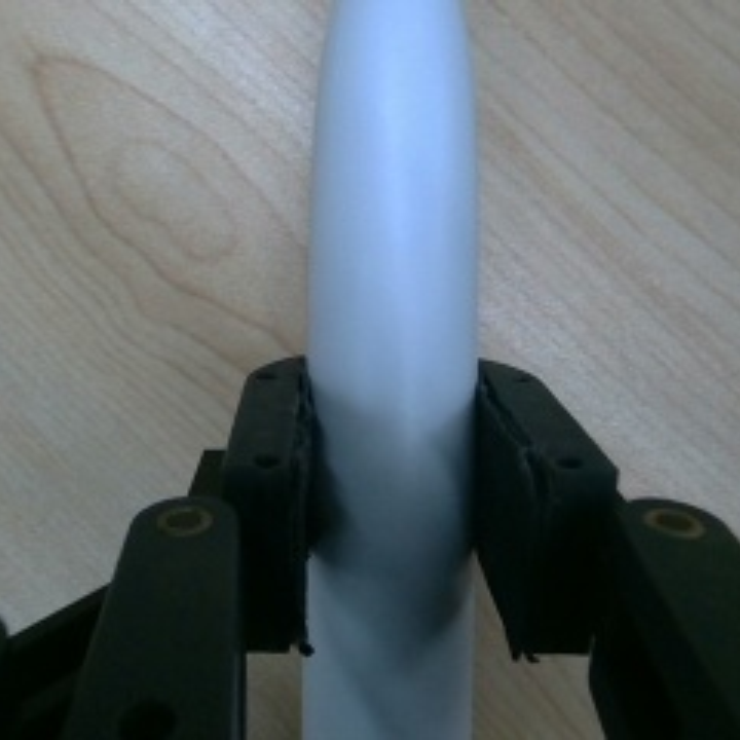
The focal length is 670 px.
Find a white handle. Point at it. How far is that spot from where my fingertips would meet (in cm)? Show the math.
Where the fingertips would meet: pixel (381, 408), depth ≈ 11.2 cm
White handle: pixel (393, 309), depth ≈ 8.2 cm
Ahead = object depth − fingertip depth = 8.2 − 11.2 = -3.0 cm
Right of the fingertips ≈ -0.1 cm
Down from the fingertips ≈ -1.4 cm
Total distance = √(ahead² + right² + down²) = √((-3.0)² + (-0.1)² + (-1.4)²) = 3.3 cm
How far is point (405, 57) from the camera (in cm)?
8.2
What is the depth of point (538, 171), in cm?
10.9
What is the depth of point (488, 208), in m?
0.11
